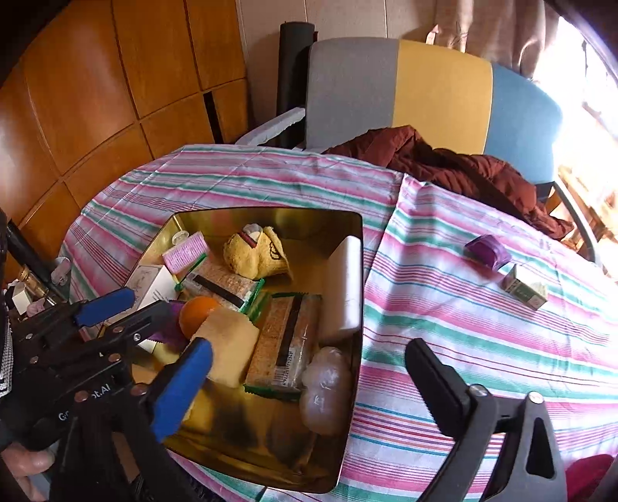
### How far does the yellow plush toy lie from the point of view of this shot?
26 cm

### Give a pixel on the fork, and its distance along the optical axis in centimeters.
not found

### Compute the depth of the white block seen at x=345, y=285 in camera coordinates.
20 cm

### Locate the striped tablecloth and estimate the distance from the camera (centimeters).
x=443, y=309, 23 cm

